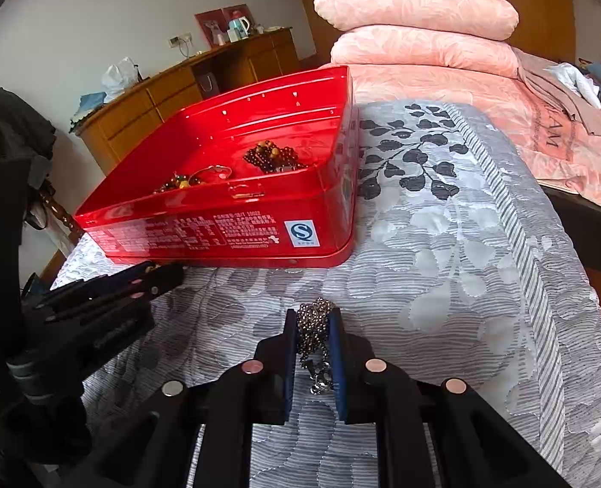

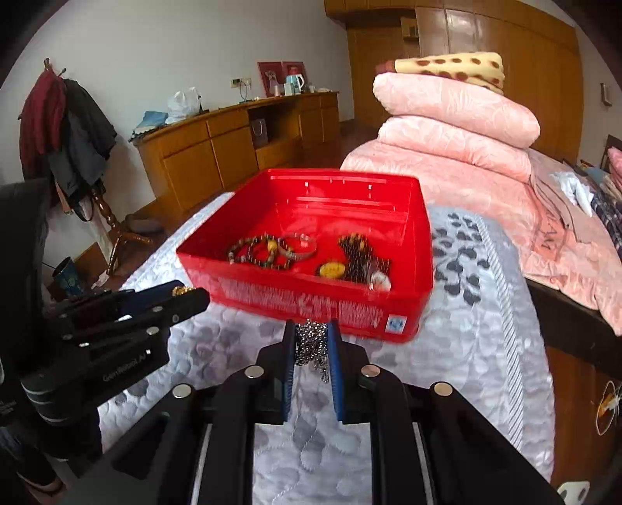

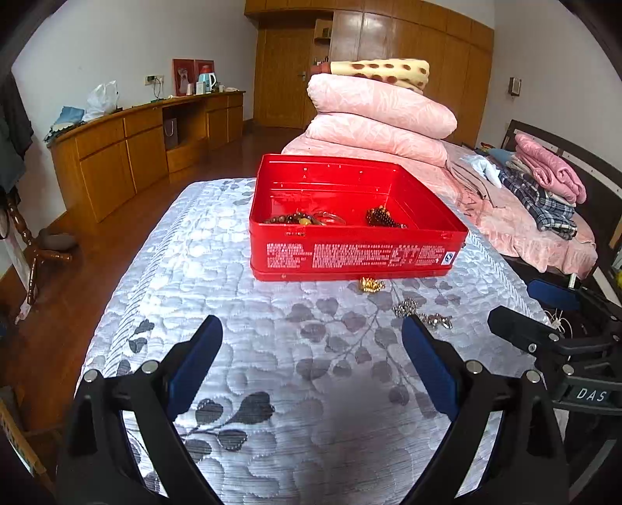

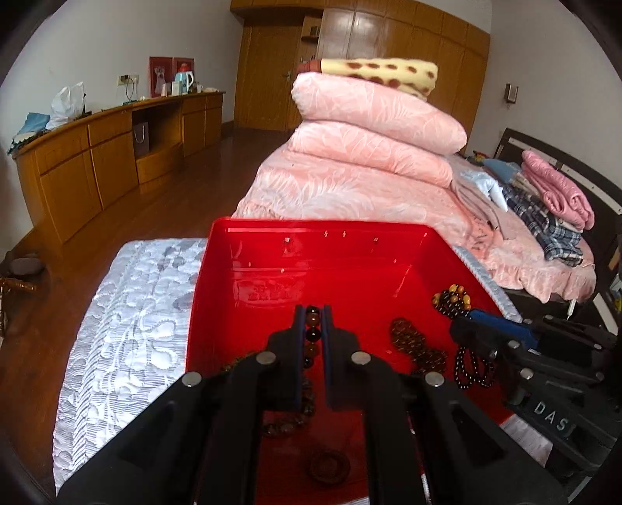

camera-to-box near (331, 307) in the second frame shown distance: 7 inches
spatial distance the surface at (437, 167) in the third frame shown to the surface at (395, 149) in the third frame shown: 8 inches
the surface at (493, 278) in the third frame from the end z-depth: 9 inches
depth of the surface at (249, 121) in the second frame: 64 inches
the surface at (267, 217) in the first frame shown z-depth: 5 inches
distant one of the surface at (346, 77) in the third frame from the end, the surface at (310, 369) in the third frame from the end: the surface at (346, 77) in the third frame from the end
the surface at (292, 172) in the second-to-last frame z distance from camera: 15 inches
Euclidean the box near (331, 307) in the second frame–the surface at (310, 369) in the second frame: 2 inches
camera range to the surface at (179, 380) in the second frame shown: 7 inches
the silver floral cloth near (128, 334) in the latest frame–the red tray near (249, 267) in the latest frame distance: 6 inches
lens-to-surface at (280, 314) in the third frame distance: 8 inches
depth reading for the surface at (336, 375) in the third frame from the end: 3 inches
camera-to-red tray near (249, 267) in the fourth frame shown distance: 10 inches
